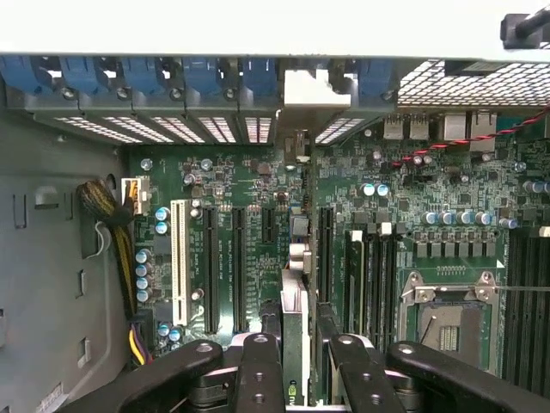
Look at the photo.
<question>From where this photo was taken, how far away is the motherboard at (x=233, y=184)? Use a full sentence.</question>
<answer>Measured from the camera, the motherboard at (x=233, y=184) is 23.9 cm away.</answer>
<question>From where this photo was taken, how far away is the CPU socket at (x=447, y=314)? Use a full sentence.</question>
<answer>Measured from the camera, the CPU socket at (x=447, y=314) is 25.0 cm away.</answer>
<question>From where this photo was taken, how far away is the surface at (x=543, y=129)? Use a full sentence.</question>
<answer>Measured from the camera, the surface at (x=543, y=129) is 22.4 cm away.</answer>
<question>From where this photo was taken, how far away is the gpu at (x=294, y=330)? Use a full sentence.</question>
<answer>Measured from the camera, the gpu at (x=294, y=330) is 12.9 cm away.</answer>
<question>From where this photo was taken, how far away is the surface at (x=424, y=307)? Use a full sentence.</question>
<answer>Measured from the camera, the surface at (x=424, y=307) is 24.8 cm away.</answer>
<question>From where this photo was taken, how far away is the surface at (x=125, y=234)? Use a full sentence.</question>
<answer>Measured from the camera, the surface at (x=125, y=234) is 21.7 cm away.</answer>
<question>Please tell me the depth of the surface at (x=48, y=132) as seen from the camera. Use a full sentence.</question>
<answer>The distance between the lens and the surface at (x=48, y=132) is 15.3 cm.</answer>
